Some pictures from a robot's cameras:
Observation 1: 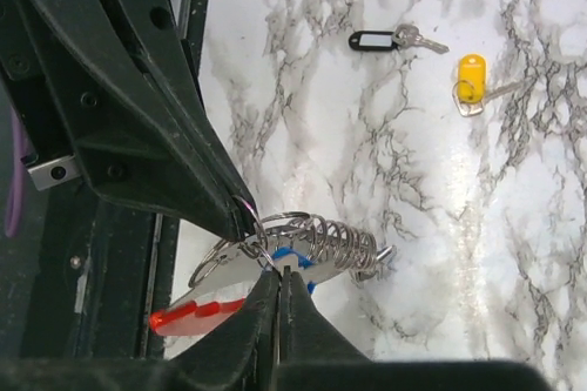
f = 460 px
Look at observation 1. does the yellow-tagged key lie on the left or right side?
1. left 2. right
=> 2
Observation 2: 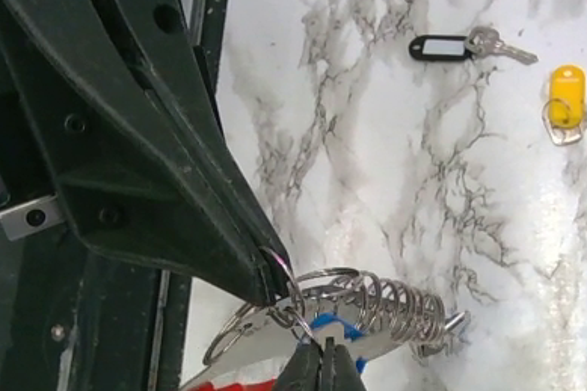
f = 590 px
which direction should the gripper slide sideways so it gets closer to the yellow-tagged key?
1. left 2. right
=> 2
